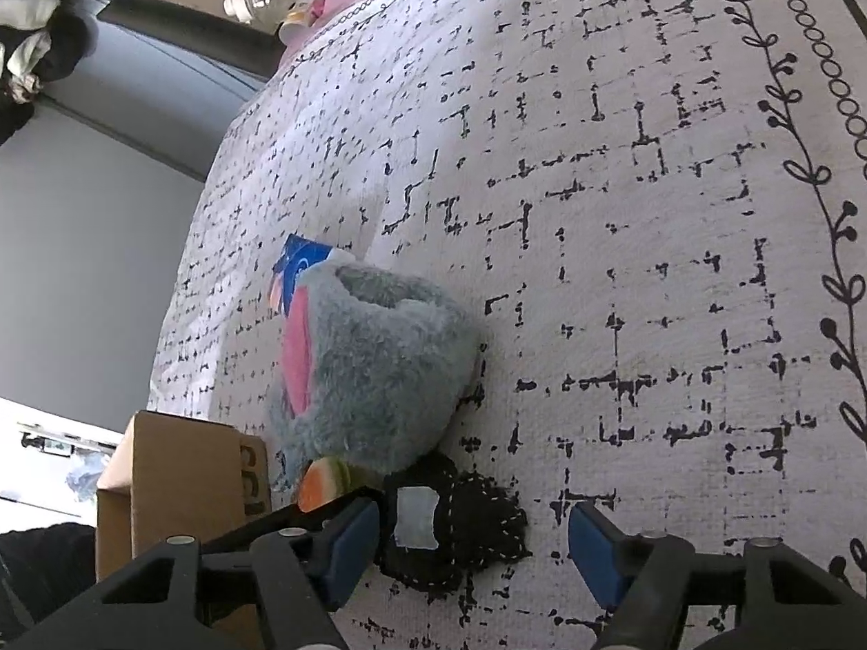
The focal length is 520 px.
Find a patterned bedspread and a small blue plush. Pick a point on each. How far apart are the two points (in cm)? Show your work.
Patterned bedspread: at (710, 187), depth: about 17.3 cm
Small blue plush: at (377, 364), depth: about 17.4 cm
Difference in the image plane: about 14.2 cm
Depth difference = 17.4 - 17.3 = 0.1 cm
Straight-line distance = sqrt(difference in the image plane^2 + depth difference^2) = sqrt(14.2^2 + 0.1^2) = 14.2 cm
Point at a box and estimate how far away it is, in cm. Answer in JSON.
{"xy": [174, 477], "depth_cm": 26.9}
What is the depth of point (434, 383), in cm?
18.7
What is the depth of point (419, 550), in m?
0.189
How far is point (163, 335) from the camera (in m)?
0.574
